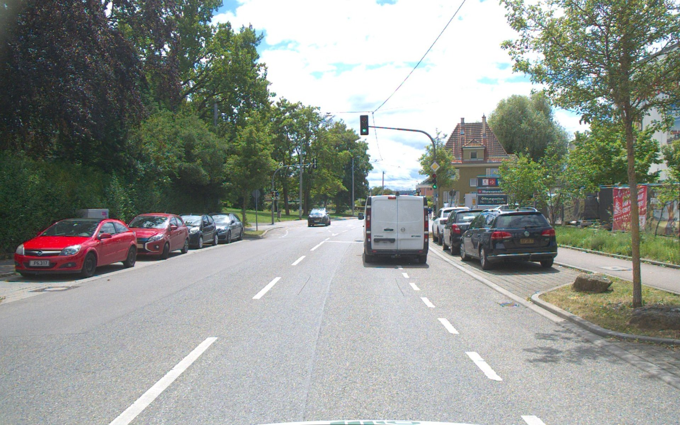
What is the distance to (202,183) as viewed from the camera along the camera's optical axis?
34199mm

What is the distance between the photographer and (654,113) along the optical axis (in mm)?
8721

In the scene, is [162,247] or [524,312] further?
[162,247]

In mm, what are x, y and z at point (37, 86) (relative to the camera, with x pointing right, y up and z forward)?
(-9492, 3591, 17627)

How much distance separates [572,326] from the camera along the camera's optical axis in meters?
7.64

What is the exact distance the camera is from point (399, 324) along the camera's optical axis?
25.9 feet

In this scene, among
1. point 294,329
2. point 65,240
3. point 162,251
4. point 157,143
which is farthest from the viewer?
point 157,143

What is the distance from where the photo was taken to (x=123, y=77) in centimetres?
2508

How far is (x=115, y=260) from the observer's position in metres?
15.8

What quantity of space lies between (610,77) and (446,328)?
4.08m

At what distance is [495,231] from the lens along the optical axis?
14.0 m

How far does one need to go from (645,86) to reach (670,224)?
649 inches

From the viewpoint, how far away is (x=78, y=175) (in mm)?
23264

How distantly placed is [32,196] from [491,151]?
63.0 meters

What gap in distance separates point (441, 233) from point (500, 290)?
1393 centimetres

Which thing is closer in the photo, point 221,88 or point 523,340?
point 523,340

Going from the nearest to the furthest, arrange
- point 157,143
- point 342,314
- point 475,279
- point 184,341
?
1. point 184,341
2. point 342,314
3. point 475,279
4. point 157,143

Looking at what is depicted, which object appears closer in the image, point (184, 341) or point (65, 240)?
point (184, 341)

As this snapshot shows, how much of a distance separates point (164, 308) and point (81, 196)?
15.3 m

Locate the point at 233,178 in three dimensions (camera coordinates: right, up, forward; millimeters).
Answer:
(-6746, 1765, 34531)

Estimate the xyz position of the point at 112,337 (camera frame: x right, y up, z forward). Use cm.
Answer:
(-280, -147, 687)

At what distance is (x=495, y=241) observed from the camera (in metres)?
14.0

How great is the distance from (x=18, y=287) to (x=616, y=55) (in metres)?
12.4
